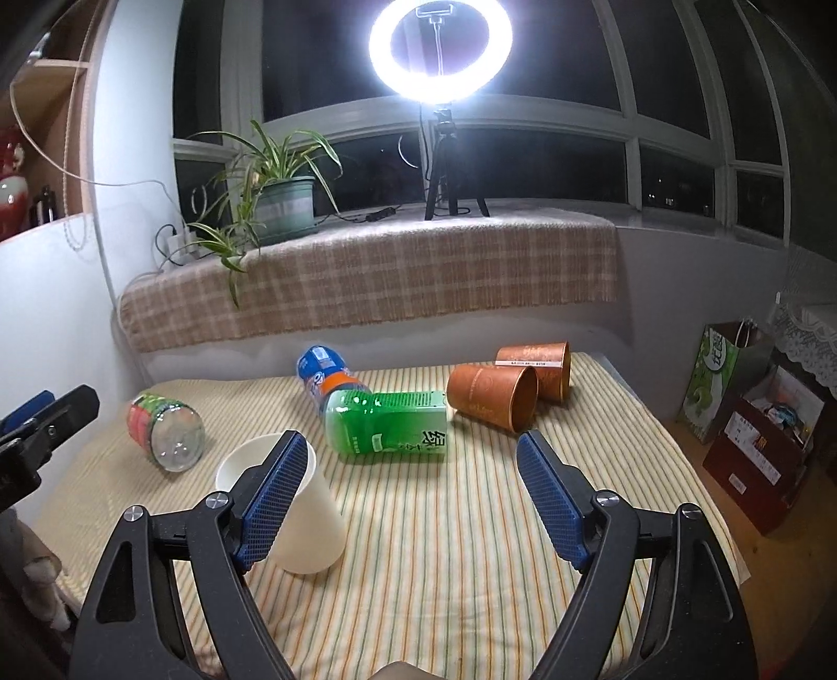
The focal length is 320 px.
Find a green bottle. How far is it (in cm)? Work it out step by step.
Location: (364, 423)
Edge pixels: (324, 423), (447, 421)
Size in pixels = sqrt((447 - 324)**2 + (423 - 421)**2) = 123 px
Actual size ~ 11.4 cm
Depth = focal length * actual size / size in pixels = 320 * 11.4 / 123 = 29.7 cm
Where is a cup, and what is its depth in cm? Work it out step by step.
Location: (501, 395)
Edge pixels: (491, 423), (493, 366)
Size in pixels = sqrt((493 - 491)**2 + (423 - 366)**2) = 57 px
Actual size ~ 5.8 cm
Depth = focal length * actual size / size in pixels = 320 * 5.8 / 57 = 32.6 cm
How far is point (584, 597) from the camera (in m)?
0.041
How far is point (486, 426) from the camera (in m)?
0.341
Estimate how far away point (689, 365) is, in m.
0.523
